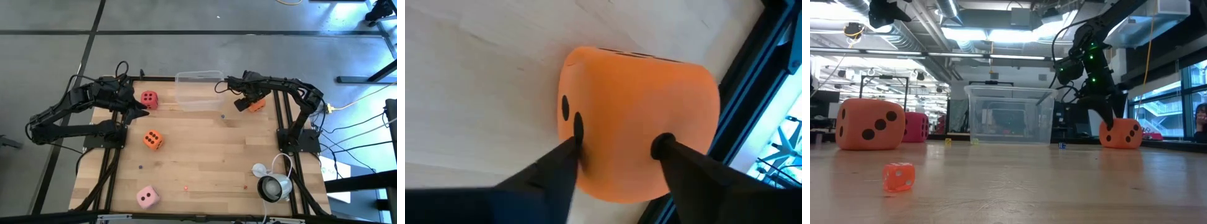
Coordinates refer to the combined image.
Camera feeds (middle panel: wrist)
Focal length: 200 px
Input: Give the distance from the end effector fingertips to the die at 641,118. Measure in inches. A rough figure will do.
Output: The fingertips are 1 in from the die at 641,118.
